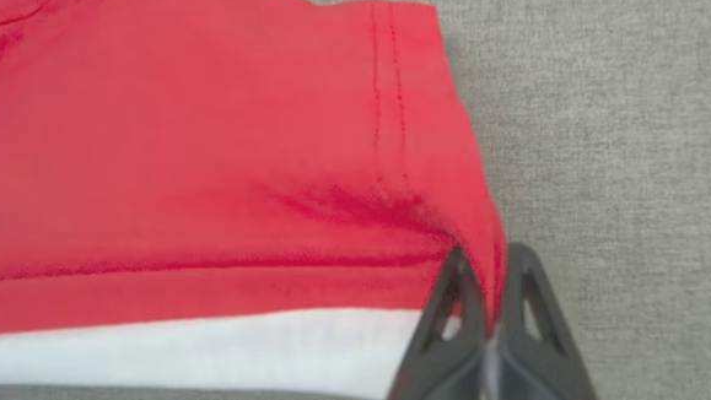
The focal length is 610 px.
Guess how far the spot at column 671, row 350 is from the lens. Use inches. 6.3 inches.
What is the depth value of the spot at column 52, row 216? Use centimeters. It's about 22.2 centimeters away.
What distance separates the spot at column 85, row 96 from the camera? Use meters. Looks like 0.232 meters.
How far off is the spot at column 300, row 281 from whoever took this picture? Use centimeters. Depth: 18.4 centimeters.
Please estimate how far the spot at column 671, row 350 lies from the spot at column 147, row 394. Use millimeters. Somewhere around 168 millimeters.
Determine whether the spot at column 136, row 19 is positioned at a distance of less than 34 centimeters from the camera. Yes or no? yes
